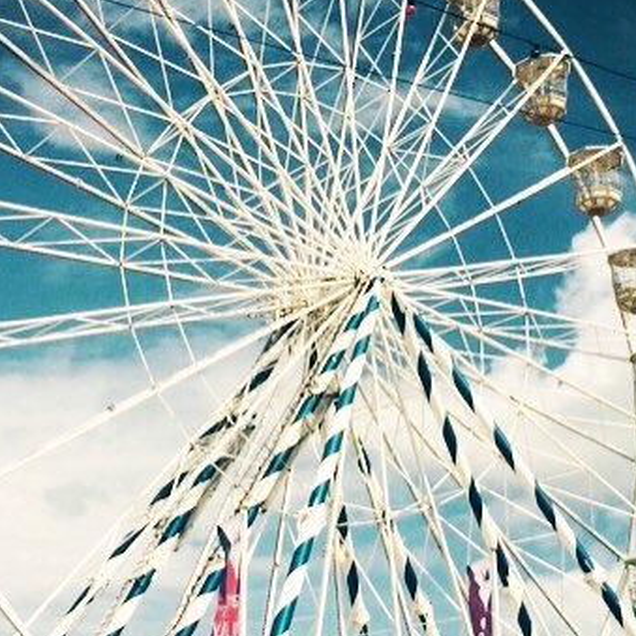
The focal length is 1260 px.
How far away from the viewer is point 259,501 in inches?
878

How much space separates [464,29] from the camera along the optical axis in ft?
94.1

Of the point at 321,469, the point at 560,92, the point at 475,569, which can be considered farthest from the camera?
the point at 560,92

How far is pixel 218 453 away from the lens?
23.7 metres

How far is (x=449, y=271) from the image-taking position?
2564 centimetres

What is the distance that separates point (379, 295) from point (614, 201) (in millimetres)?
7695

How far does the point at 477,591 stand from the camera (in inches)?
705

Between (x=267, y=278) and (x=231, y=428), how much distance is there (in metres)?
2.99

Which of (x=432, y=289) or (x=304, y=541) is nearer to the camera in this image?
(x=304, y=541)

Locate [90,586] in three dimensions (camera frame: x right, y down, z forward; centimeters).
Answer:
(-423, 499, 2317)

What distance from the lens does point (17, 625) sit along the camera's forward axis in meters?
19.1

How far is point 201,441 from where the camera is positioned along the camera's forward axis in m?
24.2

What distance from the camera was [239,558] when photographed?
16538 mm

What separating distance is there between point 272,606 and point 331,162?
886 centimetres

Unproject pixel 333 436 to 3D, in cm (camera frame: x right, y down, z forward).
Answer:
(27, 209, 2219)

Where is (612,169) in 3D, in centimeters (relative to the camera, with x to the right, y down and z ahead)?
(686, -343, 2977)

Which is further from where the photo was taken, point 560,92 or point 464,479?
point 560,92

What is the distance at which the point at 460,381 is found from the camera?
23958mm

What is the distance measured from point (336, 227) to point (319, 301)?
60.0 inches

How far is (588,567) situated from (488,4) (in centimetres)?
1299

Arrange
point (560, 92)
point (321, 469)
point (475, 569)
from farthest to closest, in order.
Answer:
point (560, 92), point (321, 469), point (475, 569)

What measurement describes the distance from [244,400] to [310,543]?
4.57m

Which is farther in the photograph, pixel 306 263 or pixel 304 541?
pixel 306 263
